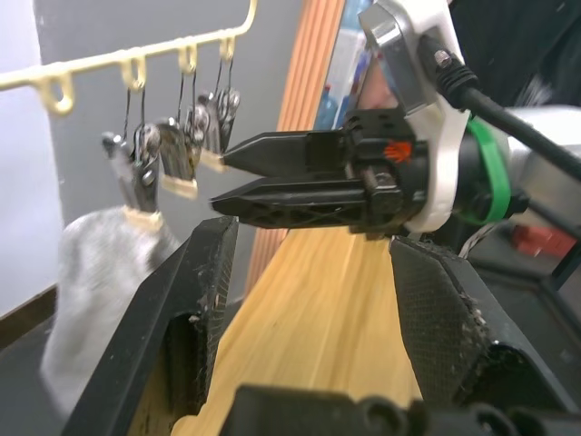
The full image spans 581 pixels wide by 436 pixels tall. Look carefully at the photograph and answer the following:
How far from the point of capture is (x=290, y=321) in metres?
0.409

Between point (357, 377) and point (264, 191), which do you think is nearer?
point (264, 191)

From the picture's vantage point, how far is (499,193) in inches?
6.35

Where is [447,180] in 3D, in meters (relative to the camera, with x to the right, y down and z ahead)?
(0.069, -0.016, 0.156)

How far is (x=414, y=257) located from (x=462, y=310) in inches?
0.93

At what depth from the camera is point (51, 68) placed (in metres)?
0.157

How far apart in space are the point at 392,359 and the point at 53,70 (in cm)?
37.7

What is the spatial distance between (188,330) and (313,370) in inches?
12.98

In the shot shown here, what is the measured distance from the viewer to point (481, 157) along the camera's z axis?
16.5 centimetres

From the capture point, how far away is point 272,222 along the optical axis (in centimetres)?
15.5

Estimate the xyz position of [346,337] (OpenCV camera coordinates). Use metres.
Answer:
(0.062, 0.135, 0.397)

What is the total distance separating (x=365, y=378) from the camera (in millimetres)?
356

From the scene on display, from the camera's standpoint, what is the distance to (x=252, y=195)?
0.485 feet

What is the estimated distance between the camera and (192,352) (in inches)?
2.53

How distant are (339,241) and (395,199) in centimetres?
40.5

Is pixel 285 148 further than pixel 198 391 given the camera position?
Yes

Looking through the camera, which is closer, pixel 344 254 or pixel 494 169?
pixel 494 169

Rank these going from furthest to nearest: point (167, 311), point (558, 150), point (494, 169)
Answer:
point (494, 169), point (558, 150), point (167, 311)

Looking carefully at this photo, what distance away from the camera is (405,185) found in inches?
6.10

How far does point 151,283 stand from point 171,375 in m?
0.017

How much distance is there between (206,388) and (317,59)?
2.328ft

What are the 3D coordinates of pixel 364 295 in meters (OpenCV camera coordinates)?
(0.094, 0.100, 0.453)

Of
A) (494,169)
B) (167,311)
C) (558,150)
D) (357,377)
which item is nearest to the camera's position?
(167,311)
